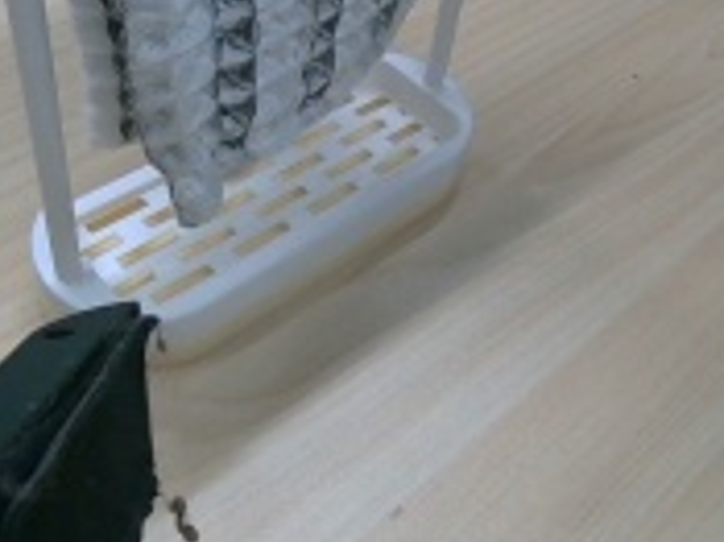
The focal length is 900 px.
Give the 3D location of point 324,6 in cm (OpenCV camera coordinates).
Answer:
(-0.9, -6.3, 21.7)

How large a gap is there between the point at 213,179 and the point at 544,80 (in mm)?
221

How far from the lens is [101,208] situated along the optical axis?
29.2 centimetres

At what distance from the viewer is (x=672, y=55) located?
1.352ft

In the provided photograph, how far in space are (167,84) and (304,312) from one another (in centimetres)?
12.0

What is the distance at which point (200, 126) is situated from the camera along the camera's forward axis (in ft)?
0.656

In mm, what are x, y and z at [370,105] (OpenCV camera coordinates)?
(4, -63, 346)

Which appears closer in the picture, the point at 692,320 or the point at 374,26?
the point at 374,26

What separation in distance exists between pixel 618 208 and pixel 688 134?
0.062m

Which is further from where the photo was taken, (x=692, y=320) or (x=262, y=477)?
(x=692, y=320)

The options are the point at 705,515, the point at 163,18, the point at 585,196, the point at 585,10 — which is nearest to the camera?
the point at 163,18

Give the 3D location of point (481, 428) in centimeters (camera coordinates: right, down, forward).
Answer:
(3.7, 4.8, 27.5)

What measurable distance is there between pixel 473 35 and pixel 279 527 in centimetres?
24.8

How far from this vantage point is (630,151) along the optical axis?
367 mm

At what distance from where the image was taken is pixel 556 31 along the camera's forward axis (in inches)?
16.28

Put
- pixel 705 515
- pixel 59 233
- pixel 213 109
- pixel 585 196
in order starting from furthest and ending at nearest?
pixel 585 196 → pixel 705 515 → pixel 59 233 → pixel 213 109

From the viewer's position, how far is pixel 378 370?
283 mm

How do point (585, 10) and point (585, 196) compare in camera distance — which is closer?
point (585, 196)

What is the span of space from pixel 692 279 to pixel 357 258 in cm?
12.4

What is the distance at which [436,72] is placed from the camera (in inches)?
12.92

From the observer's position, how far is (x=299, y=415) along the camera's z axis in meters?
0.269

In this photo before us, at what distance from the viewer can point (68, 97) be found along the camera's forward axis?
34.3 cm

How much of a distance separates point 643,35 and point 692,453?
0.726ft
